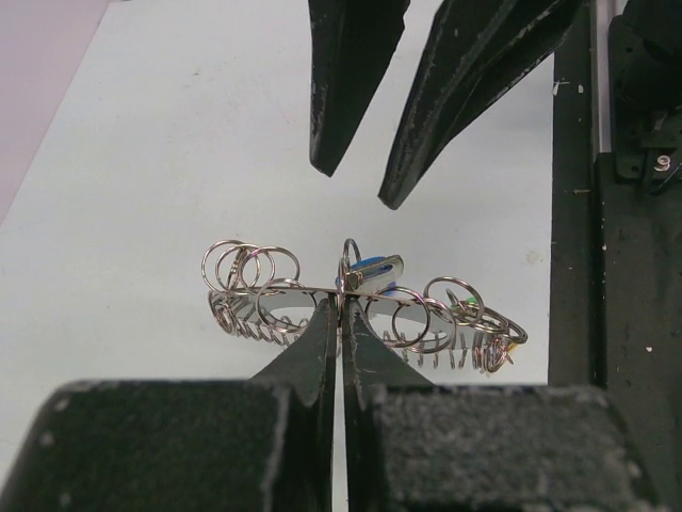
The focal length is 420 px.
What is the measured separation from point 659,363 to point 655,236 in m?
0.110

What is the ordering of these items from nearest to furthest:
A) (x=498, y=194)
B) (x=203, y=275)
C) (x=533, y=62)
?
(x=533, y=62), (x=498, y=194), (x=203, y=275)

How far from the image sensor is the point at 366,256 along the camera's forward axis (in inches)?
16.60

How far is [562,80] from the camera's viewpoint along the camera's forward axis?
1.478 feet

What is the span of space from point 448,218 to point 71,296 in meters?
0.448

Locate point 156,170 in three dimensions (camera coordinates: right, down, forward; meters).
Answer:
(-0.246, -0.116, 0.540)

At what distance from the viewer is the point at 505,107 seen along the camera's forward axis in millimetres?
446

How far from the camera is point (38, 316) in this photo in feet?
1.634

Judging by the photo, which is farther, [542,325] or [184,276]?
[184,276]

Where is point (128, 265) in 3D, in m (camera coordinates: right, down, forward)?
(-0.258, 0.007, 0.494)

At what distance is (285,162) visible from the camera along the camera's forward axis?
49.2 cm

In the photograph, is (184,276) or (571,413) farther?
(184,276)

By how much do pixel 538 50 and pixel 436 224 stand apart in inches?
11.39

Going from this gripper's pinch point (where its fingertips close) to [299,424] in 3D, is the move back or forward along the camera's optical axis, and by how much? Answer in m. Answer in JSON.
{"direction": "back", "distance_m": 0.105}

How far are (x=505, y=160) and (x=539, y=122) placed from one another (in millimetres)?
57

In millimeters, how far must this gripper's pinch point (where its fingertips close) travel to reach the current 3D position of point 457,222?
291

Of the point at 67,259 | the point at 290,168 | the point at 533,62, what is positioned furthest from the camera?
the point at 67,259

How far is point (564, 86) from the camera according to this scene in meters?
0.448

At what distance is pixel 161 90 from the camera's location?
59.5 centimetres

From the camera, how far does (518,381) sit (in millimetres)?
348

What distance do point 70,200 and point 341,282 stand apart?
55.9 cm

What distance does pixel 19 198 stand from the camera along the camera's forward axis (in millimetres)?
580

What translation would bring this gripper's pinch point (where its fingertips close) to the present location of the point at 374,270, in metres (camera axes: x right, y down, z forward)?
(0.013, -0.013, 0.007)

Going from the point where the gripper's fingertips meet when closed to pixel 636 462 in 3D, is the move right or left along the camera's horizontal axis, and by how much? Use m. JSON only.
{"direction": "right", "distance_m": 0.025}

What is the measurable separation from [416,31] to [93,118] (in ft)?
1.559

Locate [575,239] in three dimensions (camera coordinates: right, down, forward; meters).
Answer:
(0.217, -0.018, 0.388)

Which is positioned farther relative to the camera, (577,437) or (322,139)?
(322,139)
